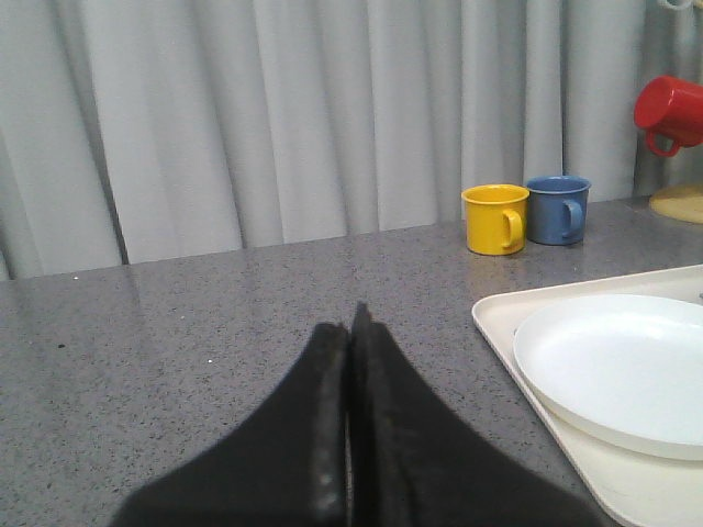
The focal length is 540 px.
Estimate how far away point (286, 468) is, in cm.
6.5
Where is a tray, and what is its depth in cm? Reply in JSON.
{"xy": [645, 491], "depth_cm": 30.5}
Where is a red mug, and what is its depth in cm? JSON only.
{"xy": [670, 103], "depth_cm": 64.2}
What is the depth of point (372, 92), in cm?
71.7
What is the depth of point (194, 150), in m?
0.697
